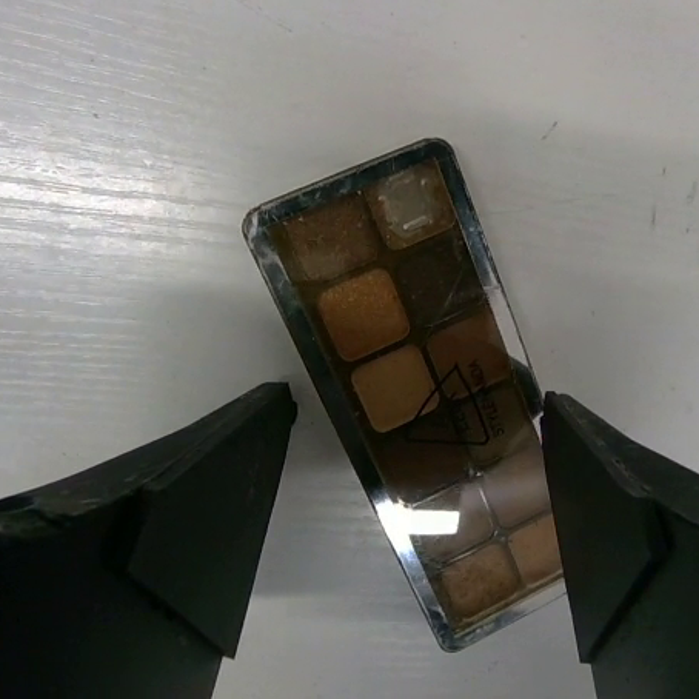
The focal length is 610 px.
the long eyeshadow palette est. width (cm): 5.2
